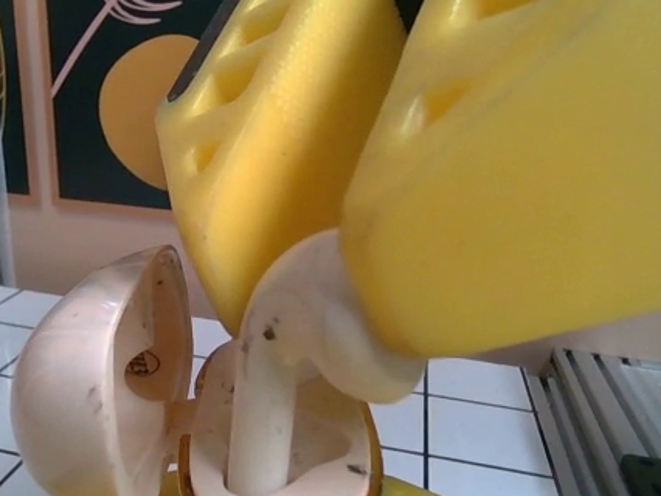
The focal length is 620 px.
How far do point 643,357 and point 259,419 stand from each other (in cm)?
75.6

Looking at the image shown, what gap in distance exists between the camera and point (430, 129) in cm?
5.0

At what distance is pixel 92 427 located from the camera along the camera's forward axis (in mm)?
63

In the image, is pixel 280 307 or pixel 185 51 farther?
pixel 185 51

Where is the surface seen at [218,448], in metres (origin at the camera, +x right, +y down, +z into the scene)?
(-0.013, 0.024, 0.071)

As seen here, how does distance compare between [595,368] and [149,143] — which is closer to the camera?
[595,368]

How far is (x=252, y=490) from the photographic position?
0.065 meters

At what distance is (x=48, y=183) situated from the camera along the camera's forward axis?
2.516 ft

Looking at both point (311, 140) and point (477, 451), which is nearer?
point (311, 140)

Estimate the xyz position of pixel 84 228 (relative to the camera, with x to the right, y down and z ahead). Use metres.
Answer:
(-0.322, -0.026, 0.776)

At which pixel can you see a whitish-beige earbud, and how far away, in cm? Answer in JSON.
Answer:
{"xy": [281, 377], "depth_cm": 6.1}

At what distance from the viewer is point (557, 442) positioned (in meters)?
0.548

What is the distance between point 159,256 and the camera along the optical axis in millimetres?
86

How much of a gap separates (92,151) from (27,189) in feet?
0.371

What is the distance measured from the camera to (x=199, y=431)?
2.88 inches

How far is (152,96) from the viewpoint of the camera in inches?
28.31

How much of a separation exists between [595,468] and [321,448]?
0.525m

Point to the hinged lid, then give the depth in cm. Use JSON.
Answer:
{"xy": [96, 392], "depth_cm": 6.3}
